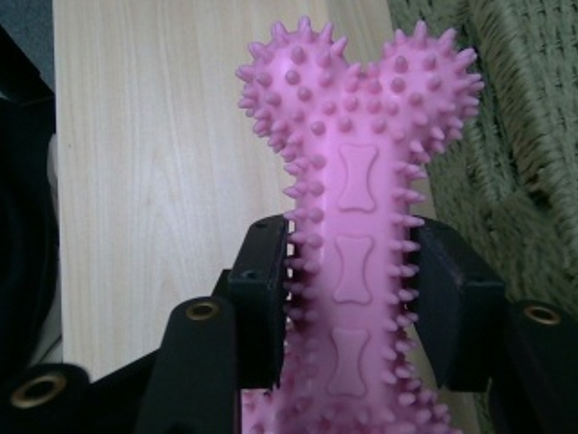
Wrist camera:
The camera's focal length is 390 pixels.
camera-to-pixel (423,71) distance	2.9 in
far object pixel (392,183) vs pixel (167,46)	pixel (167,46)
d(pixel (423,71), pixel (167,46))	10.0 in
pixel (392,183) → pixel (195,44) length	9.9 in
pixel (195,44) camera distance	11.1 in
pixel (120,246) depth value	10.1 in
